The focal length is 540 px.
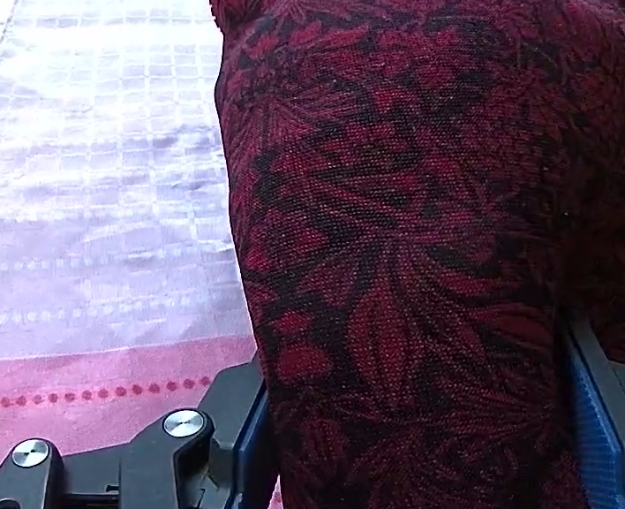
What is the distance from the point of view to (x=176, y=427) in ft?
0.283

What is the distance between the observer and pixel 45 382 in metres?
0.167

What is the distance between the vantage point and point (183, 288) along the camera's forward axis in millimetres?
204

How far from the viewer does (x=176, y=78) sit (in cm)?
28.2

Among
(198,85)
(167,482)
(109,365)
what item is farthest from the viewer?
(198,85)

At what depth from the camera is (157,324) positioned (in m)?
0.192

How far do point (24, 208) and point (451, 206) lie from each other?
18.5 centimetres

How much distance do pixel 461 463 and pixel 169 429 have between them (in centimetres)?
5.0

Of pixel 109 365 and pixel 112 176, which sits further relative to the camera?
pixel 112 176

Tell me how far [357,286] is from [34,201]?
173mm

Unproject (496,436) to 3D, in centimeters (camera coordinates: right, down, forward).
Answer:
(3.2, 3.4, 9.1)

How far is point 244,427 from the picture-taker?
0.089 m

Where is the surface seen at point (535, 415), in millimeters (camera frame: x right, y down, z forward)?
(40, 31, 93)

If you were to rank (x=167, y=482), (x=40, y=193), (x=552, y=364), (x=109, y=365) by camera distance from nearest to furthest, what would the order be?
(x=167, y=482) < (x=552, y=364) < (x=109, y=365) < (x=40, y=193)

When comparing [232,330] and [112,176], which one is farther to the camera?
[112,176]

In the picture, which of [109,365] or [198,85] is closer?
[109,365]

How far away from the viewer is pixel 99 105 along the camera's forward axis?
0.257 m

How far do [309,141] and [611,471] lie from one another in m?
0.082

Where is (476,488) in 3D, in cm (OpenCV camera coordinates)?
(2.8, 4.4, 9.1)

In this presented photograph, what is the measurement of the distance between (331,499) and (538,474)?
39mm

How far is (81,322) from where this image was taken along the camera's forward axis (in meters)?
0.185

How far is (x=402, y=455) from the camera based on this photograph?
92mm
